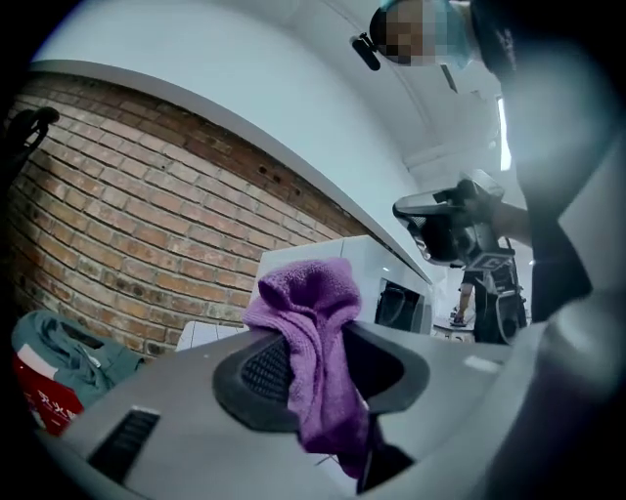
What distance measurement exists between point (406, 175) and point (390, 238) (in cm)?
121.2

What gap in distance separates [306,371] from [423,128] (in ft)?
8.405

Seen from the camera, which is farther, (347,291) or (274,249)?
(274,249)

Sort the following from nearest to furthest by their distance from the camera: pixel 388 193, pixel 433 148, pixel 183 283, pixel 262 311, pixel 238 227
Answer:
pixel 262 311
pixel 183 283
pixel 238 227
pixel 388 193
pixel 433 148

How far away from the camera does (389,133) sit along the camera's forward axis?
4.888ft

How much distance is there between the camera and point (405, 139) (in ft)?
5.288

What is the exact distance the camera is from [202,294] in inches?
16.10

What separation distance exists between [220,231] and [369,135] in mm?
1338

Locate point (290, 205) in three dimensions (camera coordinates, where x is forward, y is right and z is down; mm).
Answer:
(664, -117, -202)

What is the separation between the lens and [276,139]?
0.475 m

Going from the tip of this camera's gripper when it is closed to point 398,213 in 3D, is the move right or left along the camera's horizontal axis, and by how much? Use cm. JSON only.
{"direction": "right", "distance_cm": 11.9}

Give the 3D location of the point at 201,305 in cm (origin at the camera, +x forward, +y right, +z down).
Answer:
(40.2, -37.4, 18.7)

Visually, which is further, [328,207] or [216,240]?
[328,207]

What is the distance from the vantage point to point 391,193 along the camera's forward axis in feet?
3.784

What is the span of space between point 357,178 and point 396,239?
24.61 inches

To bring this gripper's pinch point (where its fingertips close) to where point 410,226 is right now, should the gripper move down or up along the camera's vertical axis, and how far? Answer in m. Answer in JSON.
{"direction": "up", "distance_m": 0.090}

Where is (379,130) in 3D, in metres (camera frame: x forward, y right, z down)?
(1.241, 0.671, -1.255)

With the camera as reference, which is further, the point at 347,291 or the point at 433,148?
the point at 433,148

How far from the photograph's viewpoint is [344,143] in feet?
2.522

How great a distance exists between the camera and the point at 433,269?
2375mm

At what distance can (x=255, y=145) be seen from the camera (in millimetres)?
561

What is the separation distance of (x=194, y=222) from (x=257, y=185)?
0.289 meters

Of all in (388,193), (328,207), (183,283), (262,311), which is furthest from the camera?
(388,193)

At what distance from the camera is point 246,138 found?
0.478 m

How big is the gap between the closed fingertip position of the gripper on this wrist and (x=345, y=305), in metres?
0.023

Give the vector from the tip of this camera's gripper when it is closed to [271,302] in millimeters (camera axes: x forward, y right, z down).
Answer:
(-18, -37, -18)

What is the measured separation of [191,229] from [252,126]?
42.4 cm
